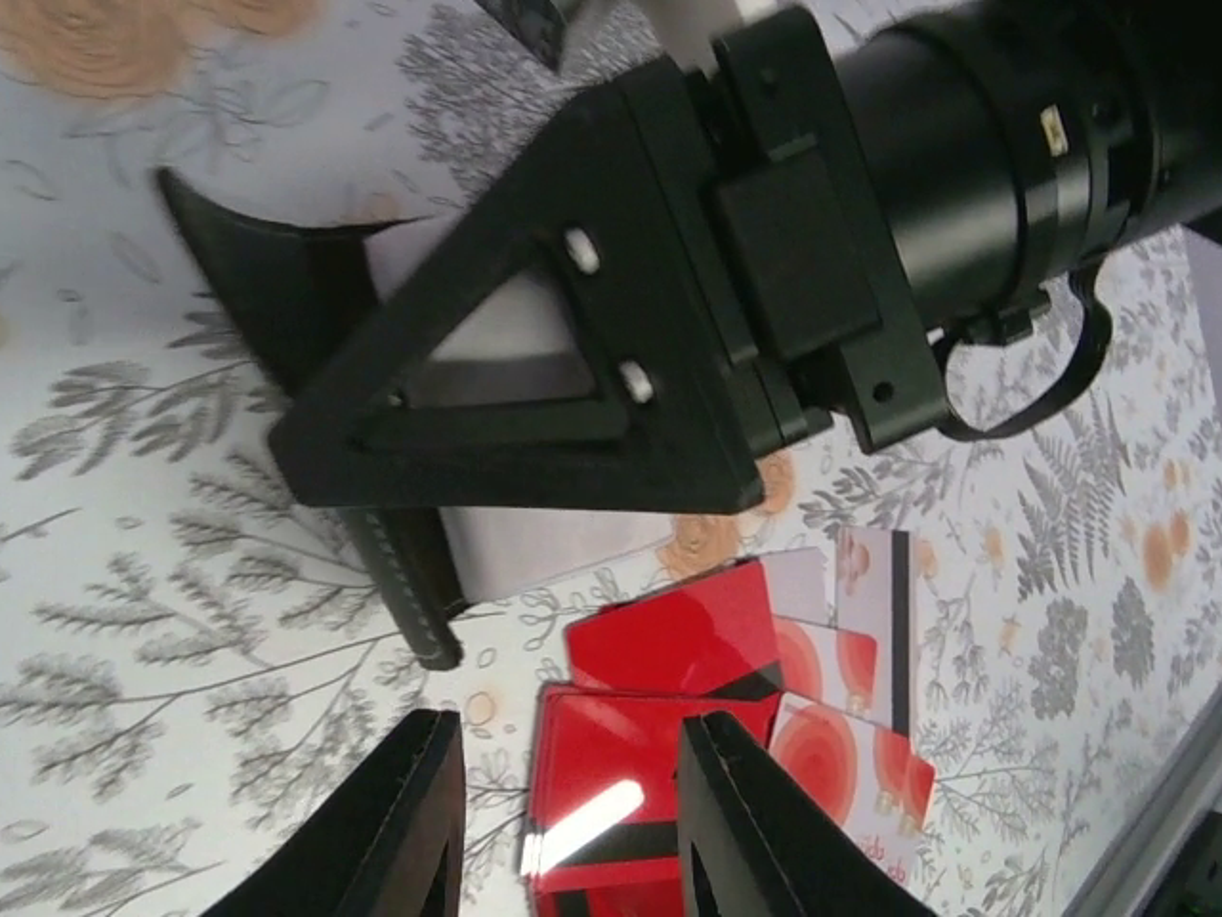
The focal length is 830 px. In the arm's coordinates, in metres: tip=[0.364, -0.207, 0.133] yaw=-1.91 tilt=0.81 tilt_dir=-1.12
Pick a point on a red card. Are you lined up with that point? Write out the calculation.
Red card: pixel (604, 807)
Where the gripper would land if it went straight down: (269, 650)
Gap right in the picture ≈ 0.099 m
Gap up in the picture ≈ -0.054 m
Picture right, in the arm's axes = (cos(yaw), sin(yaw)) = (cos(-1.91), sin(-1.91)) = (-0.333, -0.943)
Picture up, in the arm's axes = (-sin(yaw), cos(yaw)) = (0.943, -0.333)
Move = gap right * picture right + gap up * picture up = 0.099 * (-0.333, -0.943) + (-0.054) * (0.943, -0.333) = (-0.084, -0.075) m
New position = tip + move = (0.364, -0.207) + (-0.084, -0.075) = (0.280, -0.282) m
Length of the move = sqrt((-0.084)^2 + (-0.075)^2) = 0.113 m
Lined up (within 0.02 m)? 0.113 >= 0.02, so no
